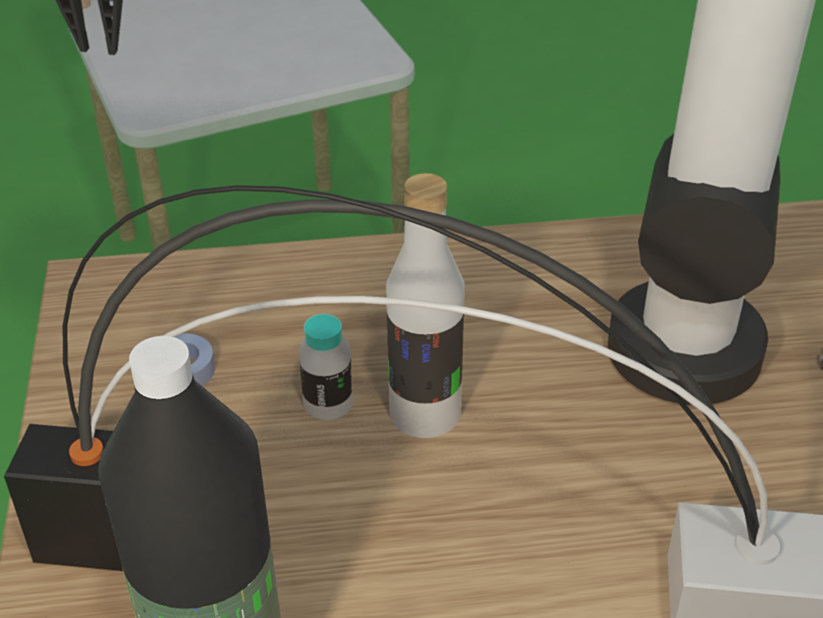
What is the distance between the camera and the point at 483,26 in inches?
110.52

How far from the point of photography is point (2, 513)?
1743 millimetres

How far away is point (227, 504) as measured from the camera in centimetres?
65.3

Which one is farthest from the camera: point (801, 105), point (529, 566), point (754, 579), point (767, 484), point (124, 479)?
point (801, 105)

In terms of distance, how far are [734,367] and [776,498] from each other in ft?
0.385

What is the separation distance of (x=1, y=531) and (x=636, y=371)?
1.064m

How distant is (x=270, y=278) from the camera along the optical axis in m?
1.157

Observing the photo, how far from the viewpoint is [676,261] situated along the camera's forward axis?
3.103 feet

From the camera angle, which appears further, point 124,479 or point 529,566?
point 529,566

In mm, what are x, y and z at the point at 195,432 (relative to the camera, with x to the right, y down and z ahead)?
(-113, 64, 639)

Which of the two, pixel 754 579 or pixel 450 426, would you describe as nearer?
pixel 754 579

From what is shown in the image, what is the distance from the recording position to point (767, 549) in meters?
0.830

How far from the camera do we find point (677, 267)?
3.114 ft

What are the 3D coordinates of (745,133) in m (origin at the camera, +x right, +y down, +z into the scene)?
(0.240, -0.126, 0.880)

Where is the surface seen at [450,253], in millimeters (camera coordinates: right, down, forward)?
(29, -41, 912)

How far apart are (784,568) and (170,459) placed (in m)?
0.432

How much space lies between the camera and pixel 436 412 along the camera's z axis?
98.5 cm

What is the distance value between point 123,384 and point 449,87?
1.680 meters

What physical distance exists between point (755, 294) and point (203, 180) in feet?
4.712

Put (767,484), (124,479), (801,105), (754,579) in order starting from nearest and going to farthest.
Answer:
1. (124,479)
2. (754,579)
3. (767,484)
4. (801,105)

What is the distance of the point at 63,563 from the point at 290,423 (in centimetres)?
21.4

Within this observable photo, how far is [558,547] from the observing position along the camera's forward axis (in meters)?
0.918

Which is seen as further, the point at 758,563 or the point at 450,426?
the point at 450,426
